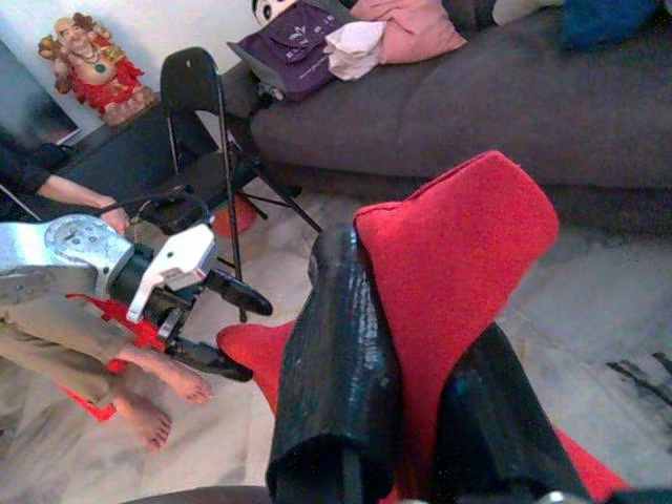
(1) How far away from the viewer does point column 139, row 312 sit? A rough figure will do.
Solution: 33 centimetres.
(2) Camera-to-point column 419, row 300 range? A rough figure will do.
Solution: 6 centimetres.
(3) How far off is point column 208, row 355 from whoever took this picture? A rough figure will do.
Solution: 35 centimetres.
(4) Guess how far point column 35, row 447 is from the lens. A rough figure will do.
Solution: 117 centimetres.
(5) Tell me how far into the scene point column 161, row 412 sits, measured from the camera. A rough figure will do.
Solution: 104 centimetres.
